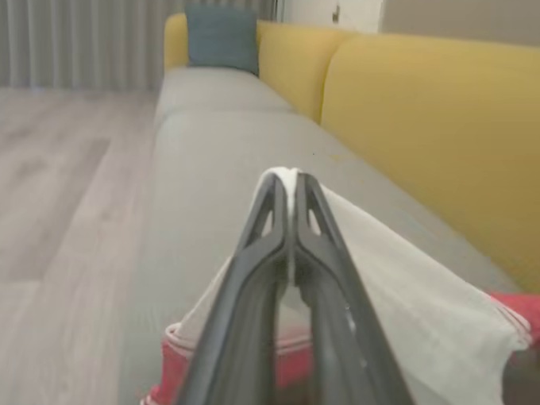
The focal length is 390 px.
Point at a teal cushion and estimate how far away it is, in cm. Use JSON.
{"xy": [221, 25], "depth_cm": 248.6}
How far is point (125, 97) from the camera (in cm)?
313.1
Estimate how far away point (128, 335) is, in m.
0.47
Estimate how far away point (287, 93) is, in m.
1.92
